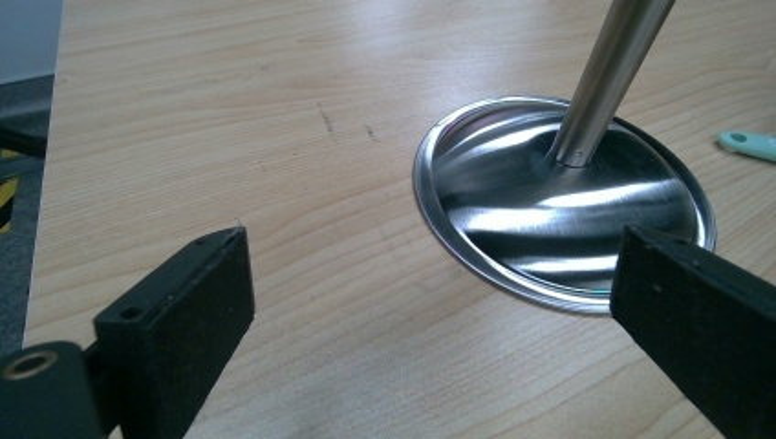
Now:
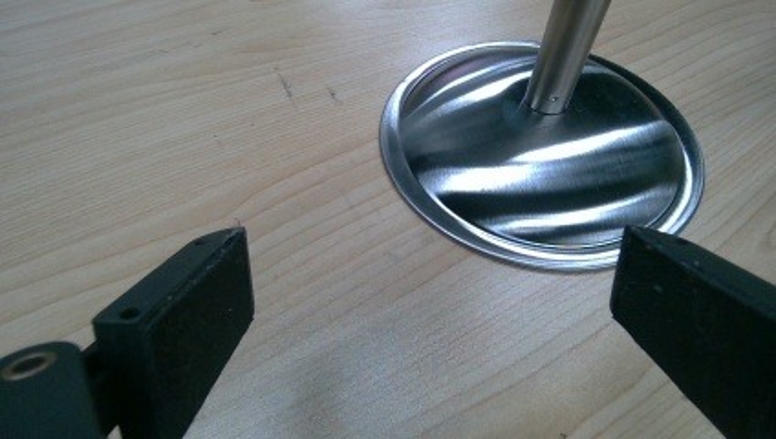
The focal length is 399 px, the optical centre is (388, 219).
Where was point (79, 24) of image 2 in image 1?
[140, 51]
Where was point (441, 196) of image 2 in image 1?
[469, 234]
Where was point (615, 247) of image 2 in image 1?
hidden
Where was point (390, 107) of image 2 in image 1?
[424, 147]
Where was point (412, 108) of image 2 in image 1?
[445, 150]
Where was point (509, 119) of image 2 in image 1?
[535, 168]
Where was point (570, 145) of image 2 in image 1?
[591, 195]
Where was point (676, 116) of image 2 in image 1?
[688, 176]
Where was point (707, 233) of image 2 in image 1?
hidden
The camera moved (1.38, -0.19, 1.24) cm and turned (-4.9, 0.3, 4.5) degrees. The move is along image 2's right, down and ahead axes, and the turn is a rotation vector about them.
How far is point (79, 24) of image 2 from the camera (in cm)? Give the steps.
Match in image 1: (140, 51)
Lens distortion: small
Without the rotation = (140, 51) rotated by (4.9, -0.3, -4.5) degrees = (113, 30)
Disparity in x = 113 - 79 = 34 px
Pixels from centre = 113 - 388 = -275 px
Depth = (focal length * move right - pixels from centre * move ahead) / disparity = (399 * 1.38 - (-275) * 1.24) / 34 = (550.62 - (-341)) / 34 = 891.62 / 34 = 26.2 cm
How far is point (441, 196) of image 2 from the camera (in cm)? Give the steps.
Match in image 1: (469, 234)
Lens distortion: small
Without the rotation = (469, 234) rotated by (4.9, -0.3, -4.5) degrees = (467, 194)
Disparity in x = 467 - 441 = 26 px
Pixels from centre = 467 - 388 = 79 px
Depth = (focal length * move right - pixels from centre * move ahead) / disparity = (399 * 1.38 - 79 * 1.24) / 26 = (550.62 - 97.96) / 26 = 452.66 / 26 = 17.4 cm
